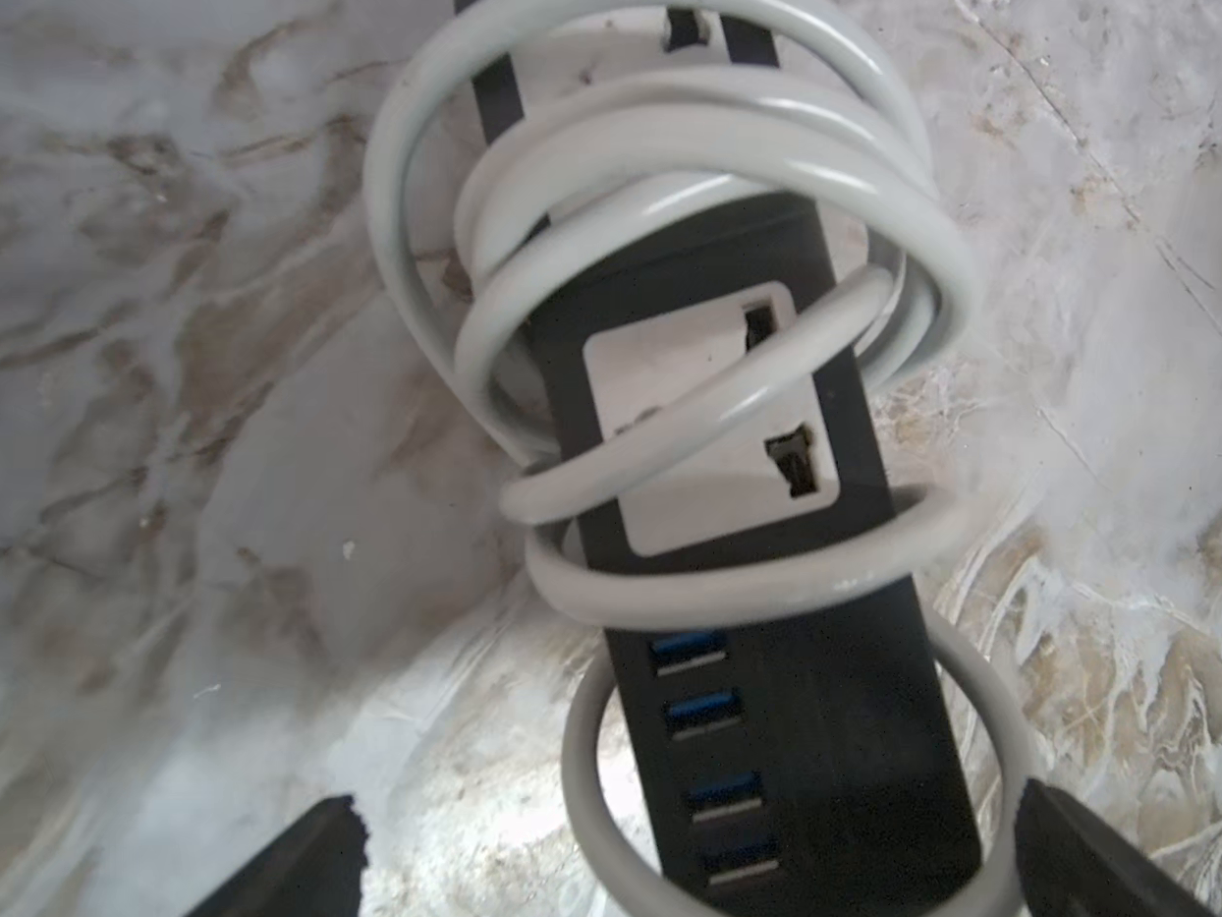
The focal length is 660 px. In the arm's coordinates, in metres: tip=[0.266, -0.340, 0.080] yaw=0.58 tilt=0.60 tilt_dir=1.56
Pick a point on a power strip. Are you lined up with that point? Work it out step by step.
Power strip: pixel (844, 735)
Where the gripper would land if it went straight down: (687, 815)
Gap right in the image: about 0.022 m
Gap up in the image: about 0.010 m
Image right, in the arm's axes = (cos(yaw), sin(yaw)) = (cos(0.58), sin(0.58)) = (0.836, 0.548)
Image up, in the arm's axes = (-sin(yaw), cos(yaw)) = (-0.548, 0.836)
Move = gap right * image right + gap up * image up = 0.022 * (0.836, 0.548) + 0.010 * (-0.548, 0.836) = (0.013, 0.020) m
Goal = tip + move = (0.266, -0.340) + (0.013, 0.020) = (0.279, -0.320) m
Distance to move = sqrt(0.013^2 + 0.020^2) = 0.024 m
Lined up (within 0.02 m)? 0.024 >= 0.02, so no
